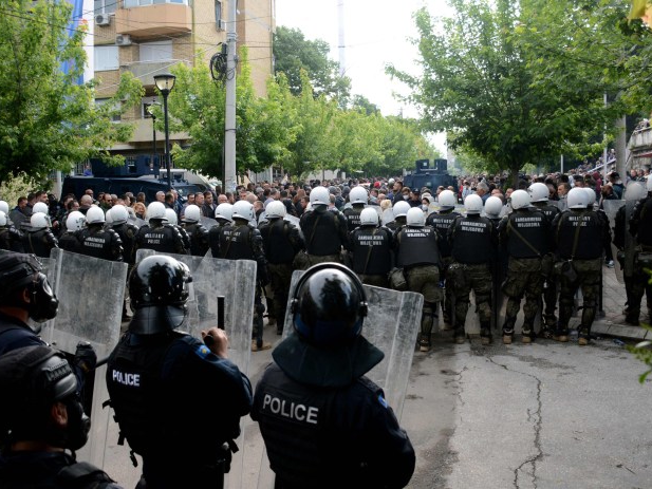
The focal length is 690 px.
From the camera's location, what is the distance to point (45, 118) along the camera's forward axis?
16.1 meters

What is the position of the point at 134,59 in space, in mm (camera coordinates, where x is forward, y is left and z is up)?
(37028, 10318, 9974)

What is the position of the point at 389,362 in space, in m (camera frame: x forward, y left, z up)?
(4.02, -0.37, -0.69)

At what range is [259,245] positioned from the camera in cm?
937

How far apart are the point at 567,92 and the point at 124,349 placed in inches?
448

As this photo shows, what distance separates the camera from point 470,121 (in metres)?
17.1

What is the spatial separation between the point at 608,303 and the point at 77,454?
9012 millimetres

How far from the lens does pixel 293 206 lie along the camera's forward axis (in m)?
15.3

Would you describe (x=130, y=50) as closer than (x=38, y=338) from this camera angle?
No

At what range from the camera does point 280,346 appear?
2.74 meters

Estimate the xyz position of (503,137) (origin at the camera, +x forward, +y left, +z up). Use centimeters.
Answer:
(1644, -421, 253)

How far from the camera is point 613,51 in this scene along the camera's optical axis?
1004 cm

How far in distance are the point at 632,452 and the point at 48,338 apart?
4877mm

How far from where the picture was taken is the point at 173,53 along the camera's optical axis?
36508 millimetres

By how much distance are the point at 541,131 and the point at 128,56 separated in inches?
1088

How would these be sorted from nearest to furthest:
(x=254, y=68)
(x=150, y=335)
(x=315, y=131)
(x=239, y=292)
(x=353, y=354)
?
(x=353, y=354), (x=150, y=335), (x=239, y=292), (x=315, y=131), (x=254, y=68)

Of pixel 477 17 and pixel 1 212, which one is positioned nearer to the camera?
pixel 1 212

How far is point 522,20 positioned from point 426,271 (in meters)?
8.68

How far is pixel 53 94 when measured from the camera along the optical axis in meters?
16.2

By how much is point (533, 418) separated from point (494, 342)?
298 centimetres

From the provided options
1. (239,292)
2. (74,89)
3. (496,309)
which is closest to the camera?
(239,292)

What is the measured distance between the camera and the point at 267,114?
23.0 metres

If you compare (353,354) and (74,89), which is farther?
(74,89)
